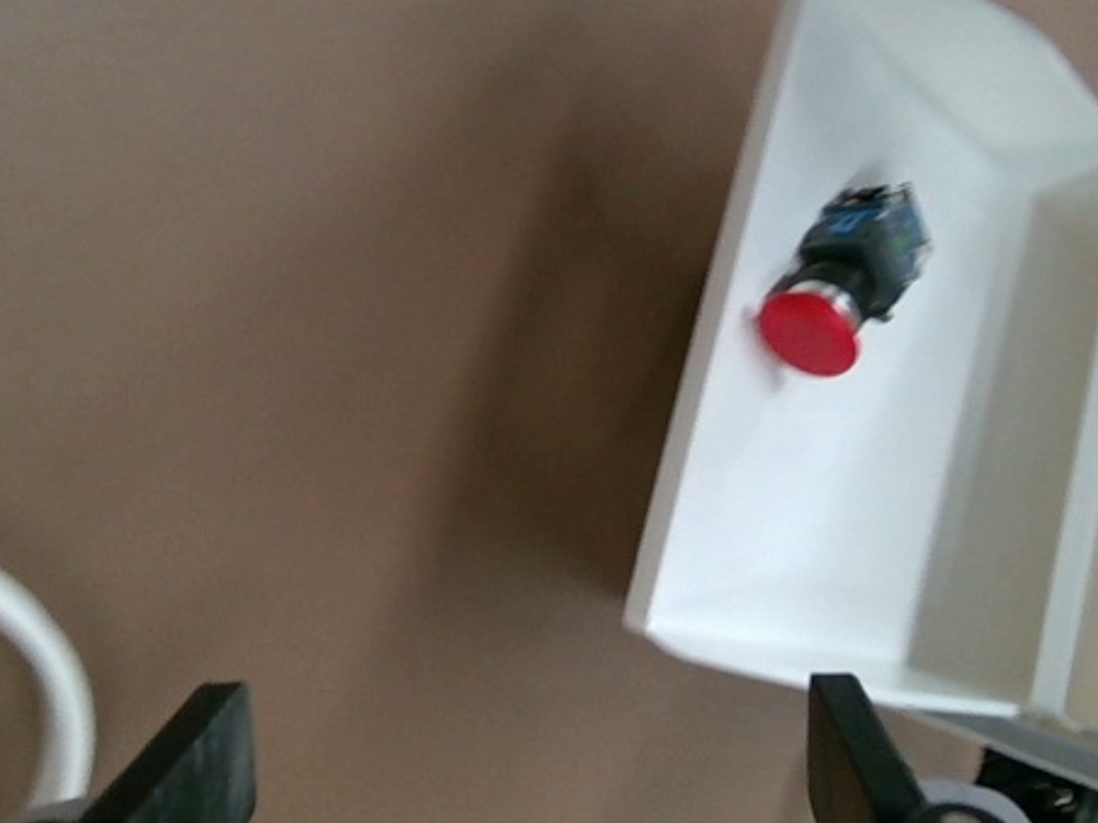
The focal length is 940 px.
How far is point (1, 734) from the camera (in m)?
0.320
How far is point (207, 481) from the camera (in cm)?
36.2
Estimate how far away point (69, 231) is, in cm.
32.4
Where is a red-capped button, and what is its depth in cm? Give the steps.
Position in the image: (807, 331)
Opposite edges: (764, 309), (855, 354)
Span in the image = √((855 - 764)² + (354 - 309)²) = 102 px
Physical span ≈ 3.6 cm
Distance = focal length · physical span / span in the image = 940 · 3.6 / 102 = 33.2 cm
